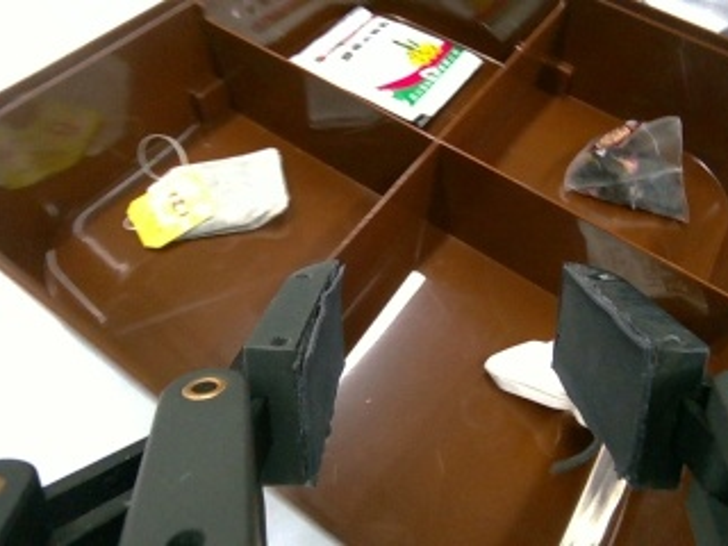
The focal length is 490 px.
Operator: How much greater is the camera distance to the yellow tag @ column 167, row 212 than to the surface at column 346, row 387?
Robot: 2.9 cm.
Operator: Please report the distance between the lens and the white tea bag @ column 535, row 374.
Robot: 17.4 cm.
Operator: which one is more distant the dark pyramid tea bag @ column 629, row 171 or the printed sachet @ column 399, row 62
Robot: The printed sachet.
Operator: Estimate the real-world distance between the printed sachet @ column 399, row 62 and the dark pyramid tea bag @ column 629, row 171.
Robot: 13.2 cm.
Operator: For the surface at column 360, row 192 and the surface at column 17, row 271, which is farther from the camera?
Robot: The surface at column 360, row 192.
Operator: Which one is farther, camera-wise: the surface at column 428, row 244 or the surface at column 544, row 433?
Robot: The surface at column 428, row 244.
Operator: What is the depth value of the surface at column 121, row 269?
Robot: 20.9 cm.
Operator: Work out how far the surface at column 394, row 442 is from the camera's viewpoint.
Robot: 17.5 cm.
